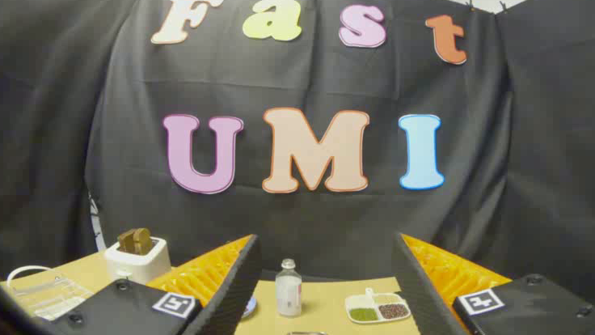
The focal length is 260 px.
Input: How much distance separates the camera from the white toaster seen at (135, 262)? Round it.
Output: 50 centimeters
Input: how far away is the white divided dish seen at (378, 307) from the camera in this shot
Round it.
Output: 59 centimeters
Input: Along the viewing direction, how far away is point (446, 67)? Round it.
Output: 89 centimeters
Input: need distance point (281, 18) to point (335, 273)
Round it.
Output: 115 centimeters
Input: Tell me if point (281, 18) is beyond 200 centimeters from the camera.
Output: no
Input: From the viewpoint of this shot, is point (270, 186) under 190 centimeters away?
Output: yes
